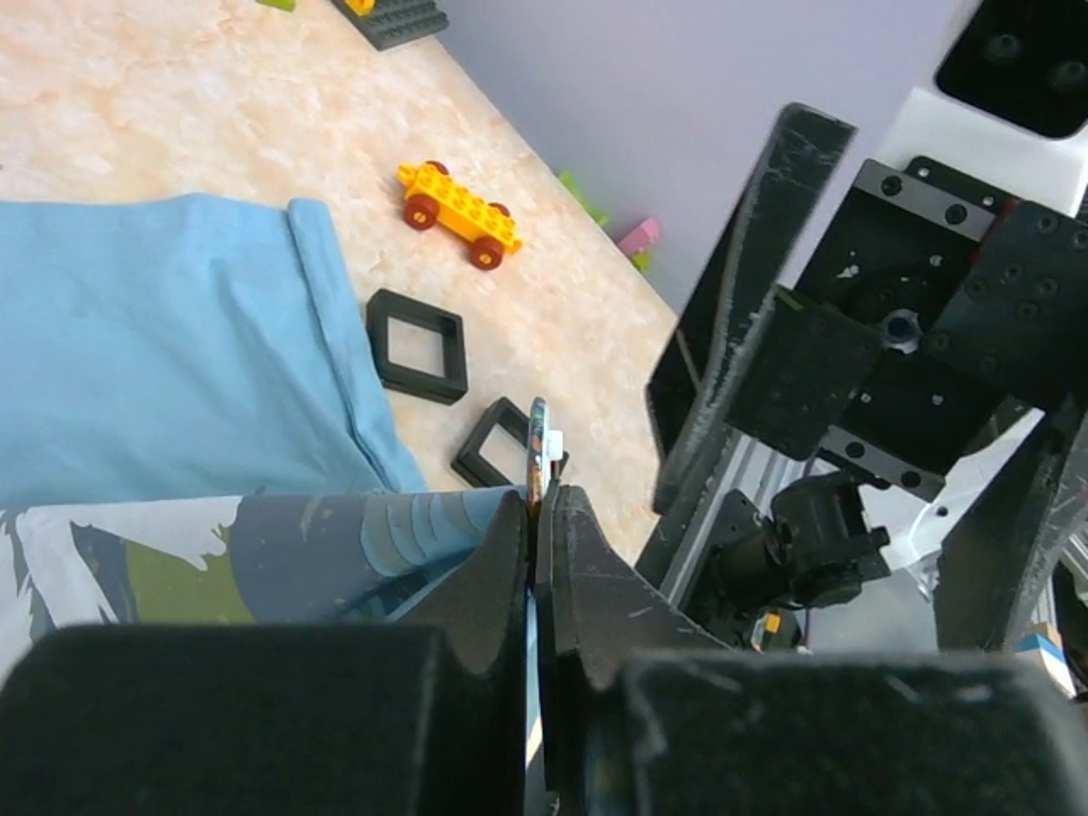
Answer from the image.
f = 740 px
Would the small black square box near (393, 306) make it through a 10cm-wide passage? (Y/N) Y
